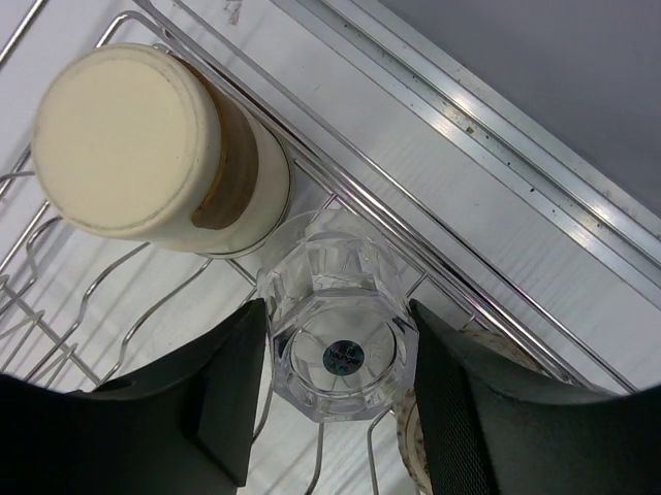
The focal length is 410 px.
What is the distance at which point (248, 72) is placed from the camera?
0.777 ft

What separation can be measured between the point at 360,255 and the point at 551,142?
6.22 inches

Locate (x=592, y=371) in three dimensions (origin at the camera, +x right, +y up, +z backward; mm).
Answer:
(134, -62, -211)

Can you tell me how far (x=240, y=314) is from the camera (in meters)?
0.126

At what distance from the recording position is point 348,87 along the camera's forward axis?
22.8 cm

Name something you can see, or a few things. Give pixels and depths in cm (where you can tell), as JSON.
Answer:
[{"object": "upturned clear faceted glass", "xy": [340, 310]}, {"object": "upturned cream cup", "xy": [135, 144], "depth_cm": 13.0}, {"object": "speckled cup", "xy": [418, 458]}]

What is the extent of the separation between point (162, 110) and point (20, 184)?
21.1 cm

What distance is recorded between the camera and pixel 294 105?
0.765 ft

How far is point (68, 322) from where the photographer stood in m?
0.266

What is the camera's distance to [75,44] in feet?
0.842

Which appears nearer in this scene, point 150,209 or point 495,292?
point 150,209

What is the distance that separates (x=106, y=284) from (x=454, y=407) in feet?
0.801

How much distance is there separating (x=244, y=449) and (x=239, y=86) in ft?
0.659

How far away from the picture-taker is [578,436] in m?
0.050

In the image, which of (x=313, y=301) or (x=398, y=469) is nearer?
(x=313, y=301)

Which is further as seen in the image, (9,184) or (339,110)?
(9,184)

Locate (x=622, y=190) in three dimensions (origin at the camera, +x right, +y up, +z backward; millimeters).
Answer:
(159, 36, -225)

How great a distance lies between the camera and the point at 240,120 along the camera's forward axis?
0.148 meters
